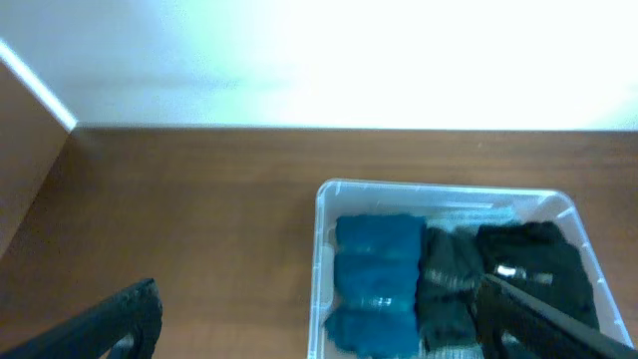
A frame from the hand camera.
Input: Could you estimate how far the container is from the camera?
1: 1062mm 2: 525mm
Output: 2
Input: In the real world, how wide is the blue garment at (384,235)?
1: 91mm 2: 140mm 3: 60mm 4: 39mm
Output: 3
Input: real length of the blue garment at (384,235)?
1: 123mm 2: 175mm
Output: 1
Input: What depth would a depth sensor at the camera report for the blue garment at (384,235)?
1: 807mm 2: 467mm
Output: 2
